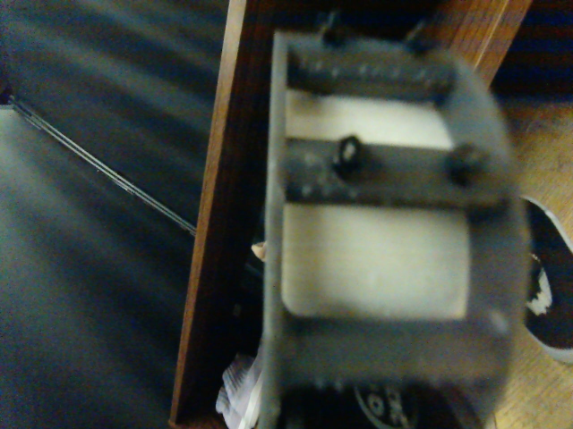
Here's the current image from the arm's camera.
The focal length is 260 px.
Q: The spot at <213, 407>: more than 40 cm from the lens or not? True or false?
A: false
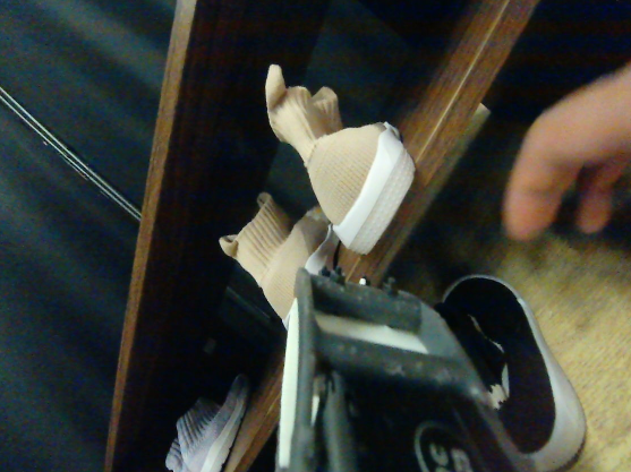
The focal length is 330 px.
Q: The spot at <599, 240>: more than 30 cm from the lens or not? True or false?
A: false
